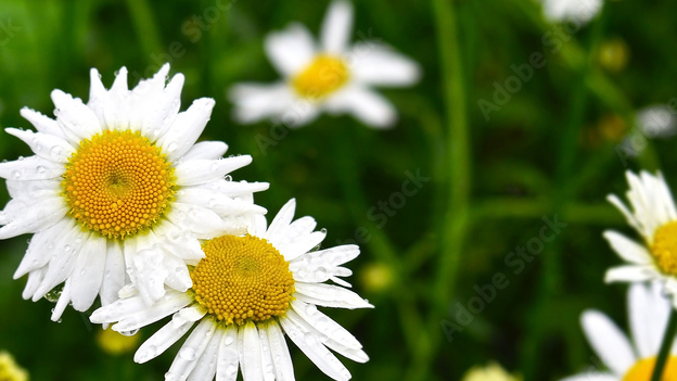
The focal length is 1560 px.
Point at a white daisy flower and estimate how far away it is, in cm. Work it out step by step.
Location: (118, 193)
Edges: (14, 274), (222, 143)
Size in pixels = sqrt((222 - 14)**2 + (274 - 143)**2) = 246 px
Physical size ~ 3.5 cm
Distance from the camera = focal length * physical size / size in pixels = 1560 * 3.5 / 246 = 22.2 cm
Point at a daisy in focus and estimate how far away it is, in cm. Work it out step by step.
Location: (250, 315)
Edges: (139, 363), (358, 254)
Size in pixels = sqrt((358 - 139)**2 + (363 - 254)**2) = 245 px
Physical size ~ 3.5 cm
Distance from the camera = focal length * physical size / size in pixels = 1560 * 3.5 / 245 = 22.3 cm
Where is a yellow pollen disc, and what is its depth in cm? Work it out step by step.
Location: (118, 183)
Edges: (62, 179), (175, 189)
Size in pixels = sqrt((175 - 62)**2 + (189 - 179)**2) = 113 px
Physical size ~ 1.6 cm
Distance from the camera = focal length * physical size / size in pixels = 1560 * 1.6 / 113 = 22.1 cm
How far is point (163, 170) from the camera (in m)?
0.225
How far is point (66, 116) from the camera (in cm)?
22.6
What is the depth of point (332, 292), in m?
0.224
